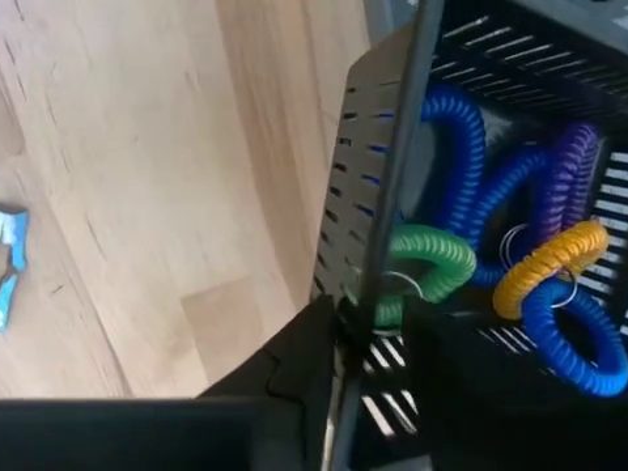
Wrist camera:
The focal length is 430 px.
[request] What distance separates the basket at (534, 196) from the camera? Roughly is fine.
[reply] 194 mm
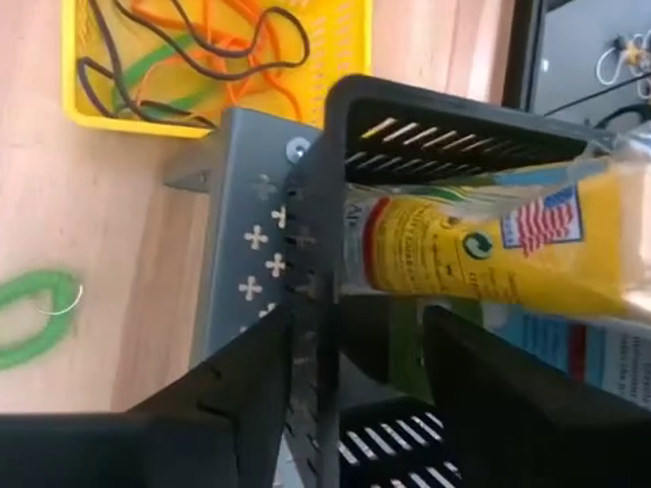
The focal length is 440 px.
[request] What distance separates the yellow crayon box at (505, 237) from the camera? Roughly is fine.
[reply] 105 mm
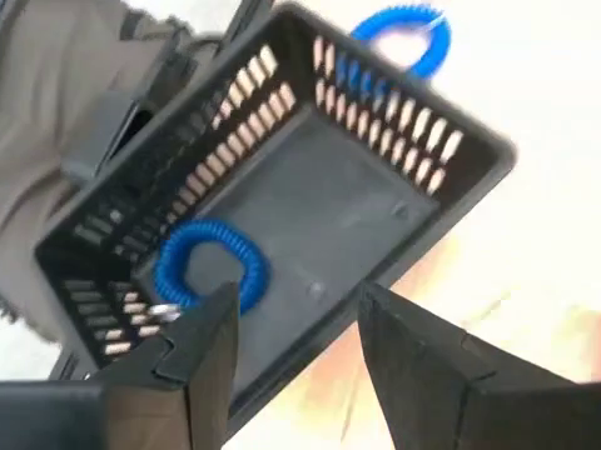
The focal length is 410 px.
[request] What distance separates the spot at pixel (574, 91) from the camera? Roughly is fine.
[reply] 185 mm
